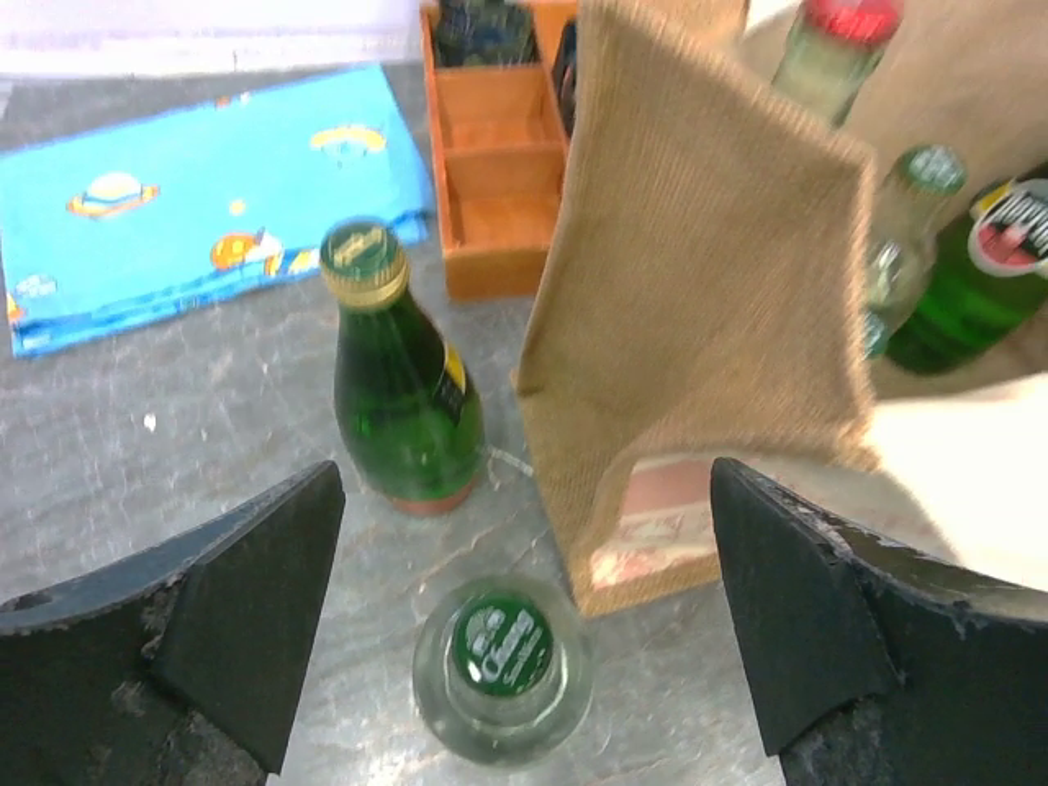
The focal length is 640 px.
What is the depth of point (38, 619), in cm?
6.5
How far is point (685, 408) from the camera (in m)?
0.19
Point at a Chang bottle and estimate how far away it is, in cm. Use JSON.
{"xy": [988, 287], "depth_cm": 32.9}
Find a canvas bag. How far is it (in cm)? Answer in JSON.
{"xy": [693, 339], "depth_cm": 22.6}
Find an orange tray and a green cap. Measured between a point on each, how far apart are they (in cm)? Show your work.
Orange tray: at (496, 131), depth ≈ 49.6 cm
Green cap: at (503, 637), depth ≈ 16.7 cm
Offset in the image plane ≈ 26.7 cm
Depth offset = 49.6 − 16.7 = 32.9 cm
Total distance = √(offset in the image plane² + depth offset²) = √(26.7² + 32.9²) = 42.4 cm
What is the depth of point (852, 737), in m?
0.08
